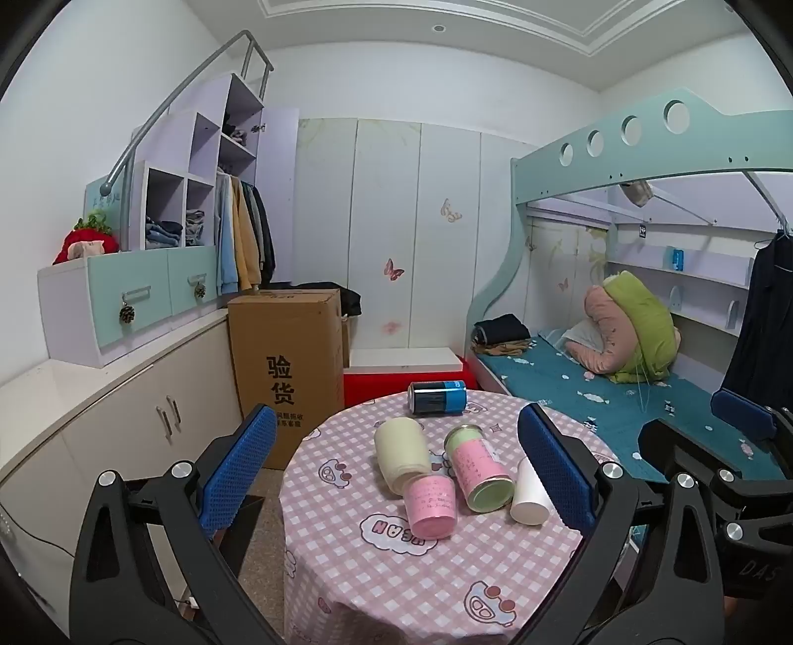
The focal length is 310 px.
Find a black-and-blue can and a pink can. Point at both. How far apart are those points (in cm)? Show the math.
Black-and-blue can: at (433, 397), depth ≈ 57.8 cm
Pink can: at (430, 504), depth ≈ 30.0 cm
Difference in the image plane ≈ 6.8 cm
Depth difference = 57.8 − 30.0 = 27.8 cm
Distance = √(difference in the image plane² + depth difference²) = √(6.8² + 27.8²) = 28.6 cm
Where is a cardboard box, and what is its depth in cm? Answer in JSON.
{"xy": [287, 354], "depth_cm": 115.6}
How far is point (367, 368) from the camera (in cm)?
163.2
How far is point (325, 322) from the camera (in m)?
1.141
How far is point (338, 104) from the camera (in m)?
1.565
